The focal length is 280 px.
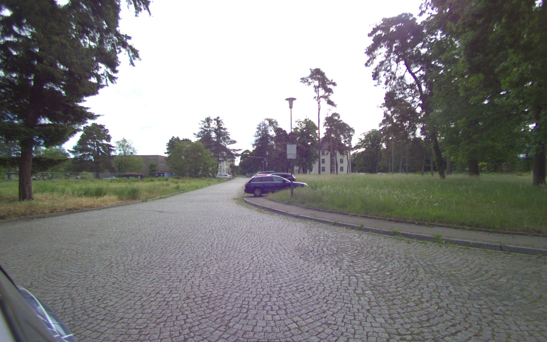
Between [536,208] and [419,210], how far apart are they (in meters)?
4.39

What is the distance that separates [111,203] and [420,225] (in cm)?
1503

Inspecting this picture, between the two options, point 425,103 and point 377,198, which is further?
point 425,103

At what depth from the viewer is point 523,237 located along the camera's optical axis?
6730mm

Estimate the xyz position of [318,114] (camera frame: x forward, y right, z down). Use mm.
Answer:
(57100, 9970, -10907)

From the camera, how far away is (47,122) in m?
13.4

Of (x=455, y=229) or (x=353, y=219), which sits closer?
(x=455, y=229)

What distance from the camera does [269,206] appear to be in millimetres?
14130

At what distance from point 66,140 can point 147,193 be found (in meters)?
9.16

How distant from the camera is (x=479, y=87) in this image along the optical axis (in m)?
6.82

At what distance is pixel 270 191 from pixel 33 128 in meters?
13.1

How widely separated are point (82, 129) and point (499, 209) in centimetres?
1779

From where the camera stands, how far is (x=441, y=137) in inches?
1443

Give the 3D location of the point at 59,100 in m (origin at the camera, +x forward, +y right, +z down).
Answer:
(13.34, -9.87, -3.19)

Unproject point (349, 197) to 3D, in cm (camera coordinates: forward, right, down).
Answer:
(1201, 340, 114)

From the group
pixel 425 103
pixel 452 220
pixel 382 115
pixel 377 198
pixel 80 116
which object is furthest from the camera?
pixel 382 115

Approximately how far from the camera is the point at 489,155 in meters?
33.3

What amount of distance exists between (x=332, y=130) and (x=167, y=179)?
4361 cm

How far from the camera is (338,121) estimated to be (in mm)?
78363

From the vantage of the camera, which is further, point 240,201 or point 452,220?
point 240,201

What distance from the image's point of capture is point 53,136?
1201 cm

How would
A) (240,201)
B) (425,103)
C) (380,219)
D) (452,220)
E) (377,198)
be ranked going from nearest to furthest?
1. (452,220)
2. (380,219)
3. (377,198)
4. (240,201)
5. (425,103)

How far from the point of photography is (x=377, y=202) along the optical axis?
10.6 metres
